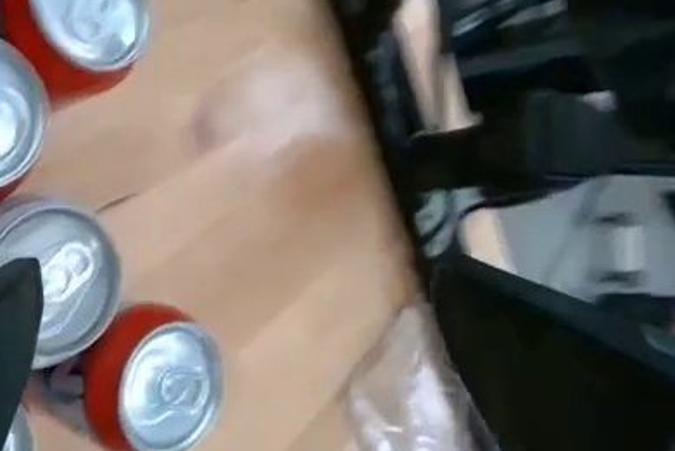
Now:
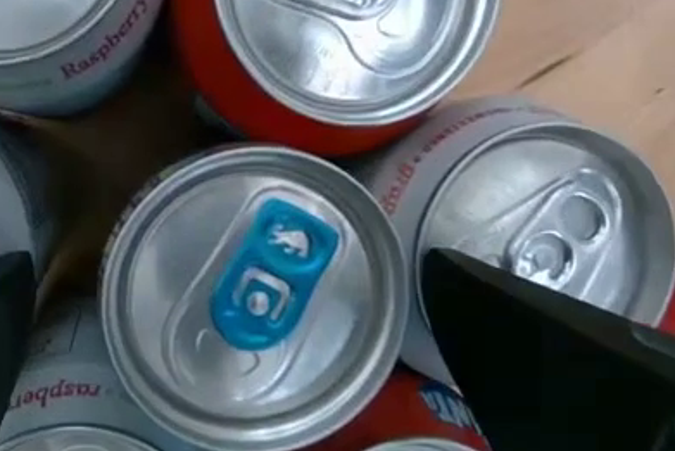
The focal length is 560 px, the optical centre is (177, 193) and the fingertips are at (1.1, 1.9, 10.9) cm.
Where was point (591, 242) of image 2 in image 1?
[82, 275]
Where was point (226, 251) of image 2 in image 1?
out of view
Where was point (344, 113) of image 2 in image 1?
out of view
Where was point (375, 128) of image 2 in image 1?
out of view
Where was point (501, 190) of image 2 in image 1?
[39, 238]
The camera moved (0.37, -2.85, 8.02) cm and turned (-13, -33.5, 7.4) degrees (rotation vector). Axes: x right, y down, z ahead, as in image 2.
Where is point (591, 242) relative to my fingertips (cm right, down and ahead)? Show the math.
Match in image 1: (82, 275)
Lens distortion: small
Without the rotation = (82, 275) rotated by (13, 33.5, -7.4) degrees = (429, 135)
Disparity in x = 429 - 591 = -162 px
Pixels from centre = 429 - 177 = 252 px
Depth = (focal length × move right - pixels from centre × move ahead) / disparity = (560 × 0.37 - 252 × 8.02) / (-162) = (207.2 - 2021.04) / (-162) = -1813.84 / (-162) = 11.2 cm
Right of the camera = (x - centre x) × depth / focal length = (591 - 177) × 11.2 / 560 = 8.3 cm
Down from the camera = (y - centre y) × depth / focal length = (242 - 193) × 11.2 / 560 = 1.0 cm
From the fingertips = (right, down, depth) - fingertips = (8.3, 1.0, 11.2) - (1.1, 1.9, 10.9) = (7.2, -0.9, 0.3) cm
If I closed now, would that point be between the fingertips? no
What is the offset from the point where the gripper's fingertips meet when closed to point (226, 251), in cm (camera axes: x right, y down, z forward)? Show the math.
Match in image 1: out of view, so can't triangulate
Depth by eye ≈ 8.9 cm
Right of the camera = (x - centre x) × depth / focal length = (226 - 177) × 8.9 / 560 = 0.8 cm
Down from the camera = (y - centre y) × depth / focal length = (251 - 193) × 8.9 / 560 = 0.9 cm
From the fingertips = (right, down, depth) - fingertips = (0.8, 0.9, 8.9) - (1.1, 1.9, 10.9) = (-0.3, -1.0, -2.0) cm
If I closed now, would that point be between the fingertips? maybe
